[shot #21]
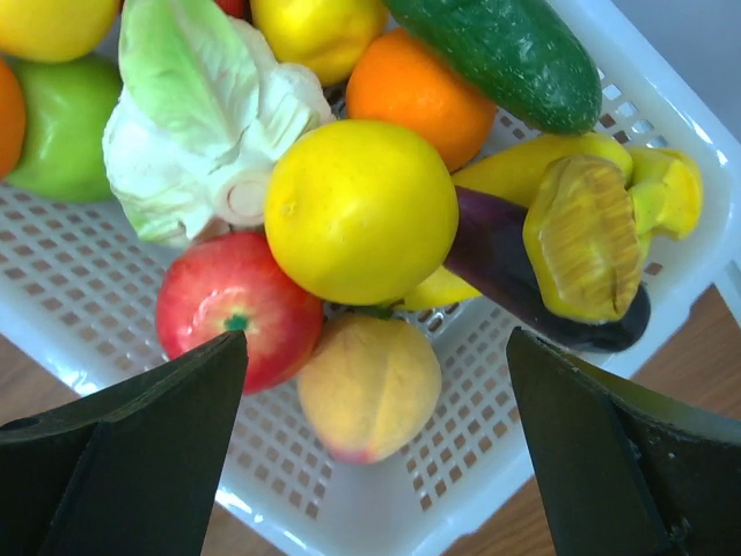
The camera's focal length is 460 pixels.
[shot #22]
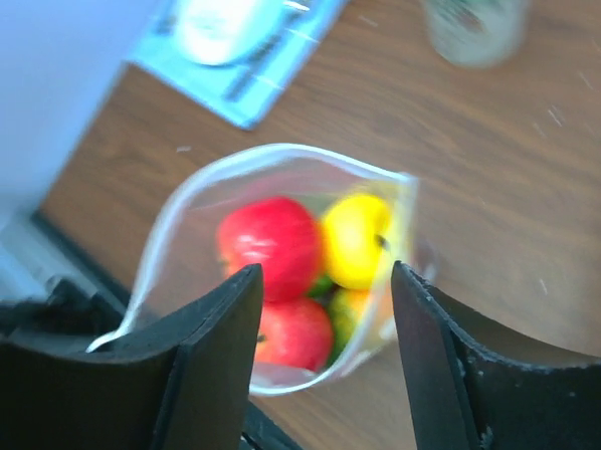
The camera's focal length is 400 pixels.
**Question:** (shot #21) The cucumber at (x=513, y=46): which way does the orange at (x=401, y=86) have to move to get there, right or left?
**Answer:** Right

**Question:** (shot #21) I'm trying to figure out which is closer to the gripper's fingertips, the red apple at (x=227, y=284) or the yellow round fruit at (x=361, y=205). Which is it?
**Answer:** The yellow round fruit

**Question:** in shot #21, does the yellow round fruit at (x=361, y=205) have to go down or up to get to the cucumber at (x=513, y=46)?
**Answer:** Up

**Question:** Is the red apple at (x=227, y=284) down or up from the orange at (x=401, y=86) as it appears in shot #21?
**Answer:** Down

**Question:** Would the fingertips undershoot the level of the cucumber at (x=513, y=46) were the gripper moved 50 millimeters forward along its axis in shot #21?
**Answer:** Yes

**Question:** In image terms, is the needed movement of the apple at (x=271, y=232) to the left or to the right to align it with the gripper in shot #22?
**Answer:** Right

